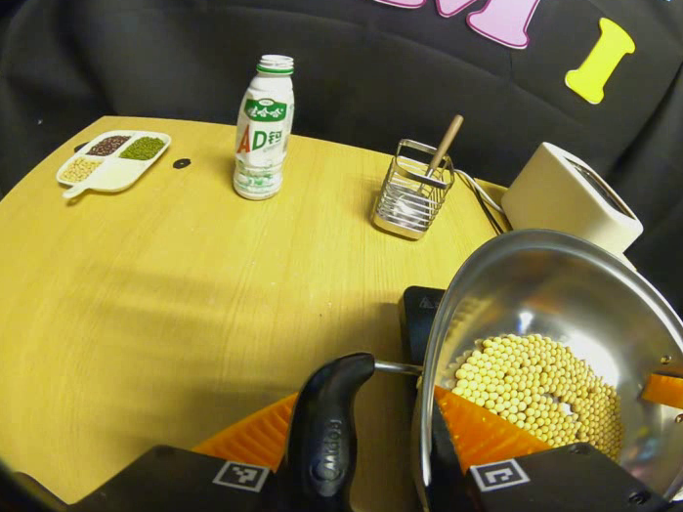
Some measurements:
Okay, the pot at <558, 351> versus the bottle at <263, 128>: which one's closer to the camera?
The pot
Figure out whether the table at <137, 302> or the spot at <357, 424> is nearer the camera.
The spot at <357, 424>
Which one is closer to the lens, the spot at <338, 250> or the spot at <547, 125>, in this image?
The spot at <338, 250>
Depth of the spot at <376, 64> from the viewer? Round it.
52 cm
